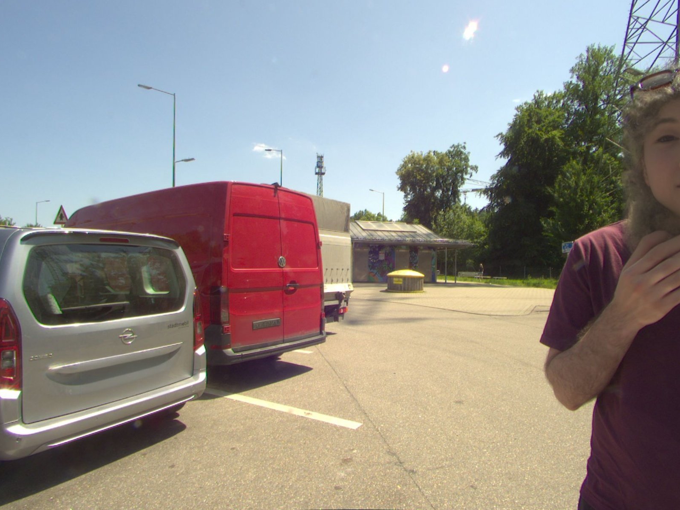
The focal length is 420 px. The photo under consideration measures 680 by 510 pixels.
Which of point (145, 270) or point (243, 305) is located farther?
point (243, 305)

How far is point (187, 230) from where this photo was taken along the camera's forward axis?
5.38 meters

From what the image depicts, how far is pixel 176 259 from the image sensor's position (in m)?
3.92

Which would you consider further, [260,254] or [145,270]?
[260,254]

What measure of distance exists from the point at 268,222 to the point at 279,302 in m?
1.01

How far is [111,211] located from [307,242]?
3270mm

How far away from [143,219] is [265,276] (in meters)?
2.16

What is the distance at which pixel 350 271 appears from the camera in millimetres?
9553

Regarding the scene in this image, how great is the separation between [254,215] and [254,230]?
0.18m

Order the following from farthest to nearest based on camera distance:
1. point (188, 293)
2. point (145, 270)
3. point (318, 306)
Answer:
point (318, 306) > point (145, 270) > point (188, 293)

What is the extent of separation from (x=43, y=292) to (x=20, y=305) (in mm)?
281

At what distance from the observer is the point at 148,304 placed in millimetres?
3684

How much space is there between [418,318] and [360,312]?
2.30 meters

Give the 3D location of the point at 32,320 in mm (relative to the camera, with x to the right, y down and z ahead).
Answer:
(-2059, 423, 2845)

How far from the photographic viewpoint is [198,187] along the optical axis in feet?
17.6

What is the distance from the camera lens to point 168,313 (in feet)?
12.0

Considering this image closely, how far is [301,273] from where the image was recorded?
5824mm

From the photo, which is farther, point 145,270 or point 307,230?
point 307,230

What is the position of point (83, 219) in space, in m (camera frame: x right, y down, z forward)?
(-4.46, -0.60, 7.39)

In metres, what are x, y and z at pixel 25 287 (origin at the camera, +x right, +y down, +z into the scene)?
(-2.12, 0.21, 2.87)

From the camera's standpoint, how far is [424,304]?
1600cm

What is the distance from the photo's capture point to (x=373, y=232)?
29659 millimetres

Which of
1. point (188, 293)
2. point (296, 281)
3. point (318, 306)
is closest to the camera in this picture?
point (188, 293)
